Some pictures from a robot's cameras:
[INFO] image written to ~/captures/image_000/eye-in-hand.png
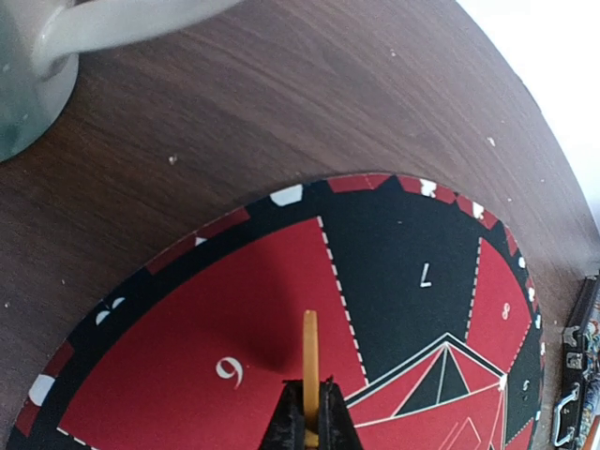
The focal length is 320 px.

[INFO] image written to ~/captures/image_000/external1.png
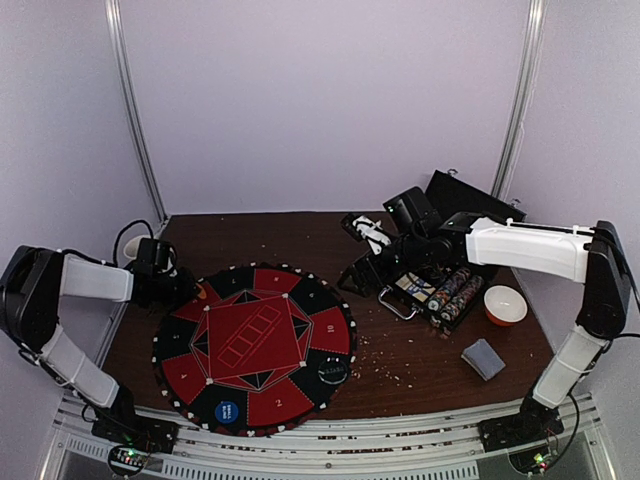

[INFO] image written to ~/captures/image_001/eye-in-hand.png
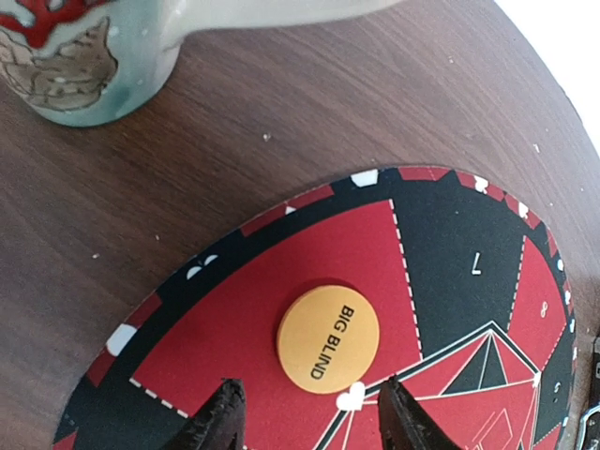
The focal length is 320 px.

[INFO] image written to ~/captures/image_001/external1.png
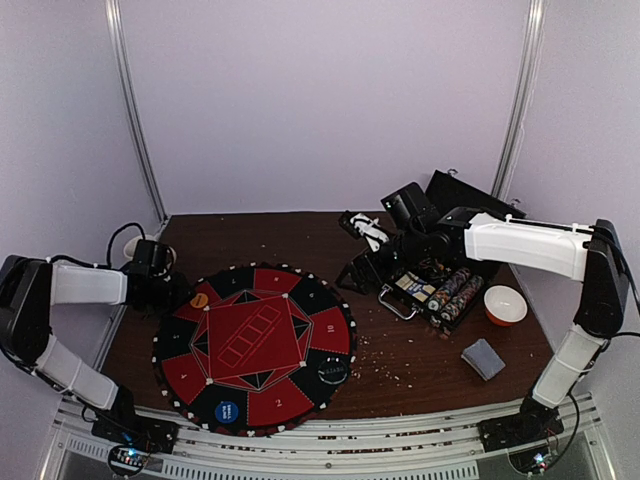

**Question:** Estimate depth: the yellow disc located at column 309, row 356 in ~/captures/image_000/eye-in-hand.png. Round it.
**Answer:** around 9 centimetres

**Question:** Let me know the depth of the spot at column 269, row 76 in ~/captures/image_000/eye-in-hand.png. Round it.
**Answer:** around 14 centimetres

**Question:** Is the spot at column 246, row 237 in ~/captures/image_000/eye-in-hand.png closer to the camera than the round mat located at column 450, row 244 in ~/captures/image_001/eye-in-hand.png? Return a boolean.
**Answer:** true

